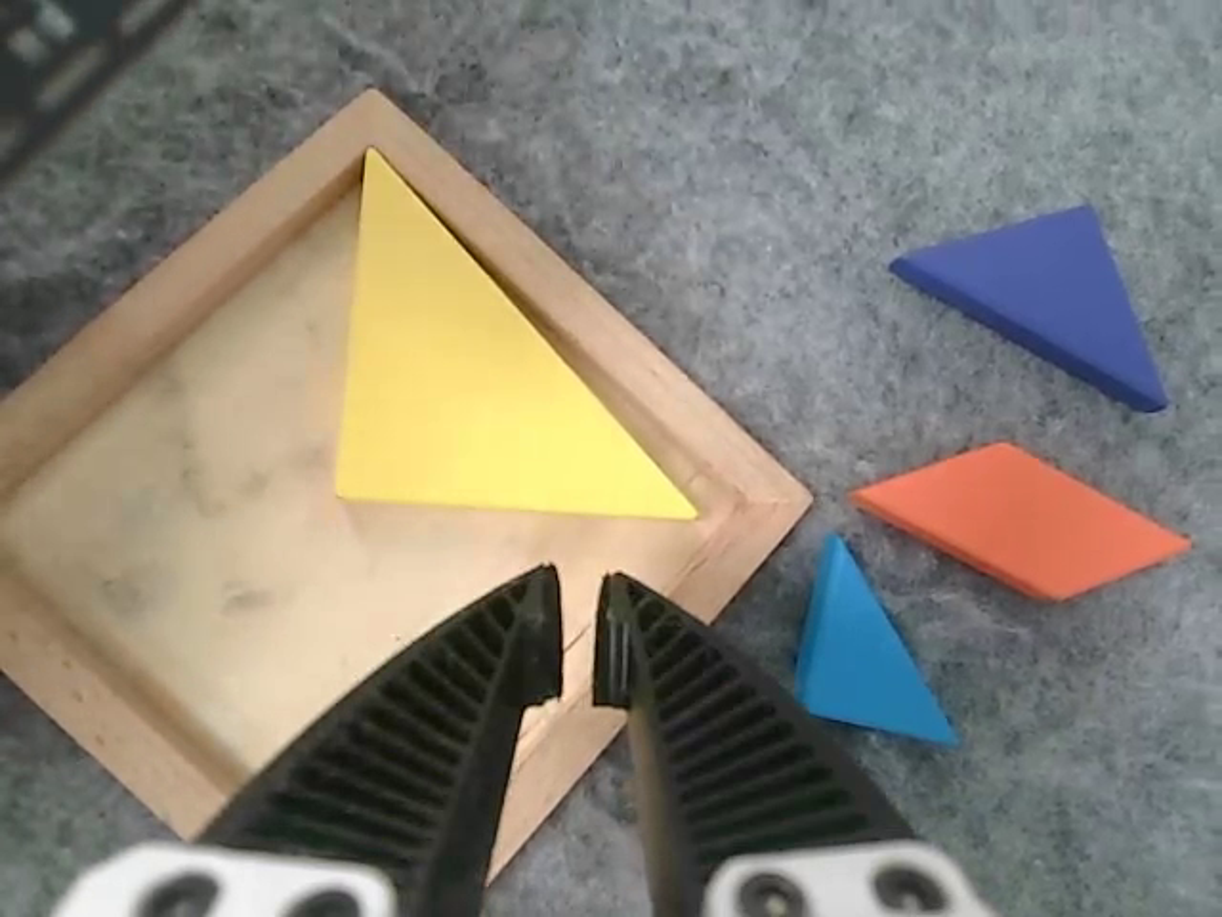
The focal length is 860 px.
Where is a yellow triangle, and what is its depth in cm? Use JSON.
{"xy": [457, 402], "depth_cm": 16.3}
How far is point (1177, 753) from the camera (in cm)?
18.3
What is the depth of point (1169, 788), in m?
0.181
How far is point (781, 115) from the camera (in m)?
0.194
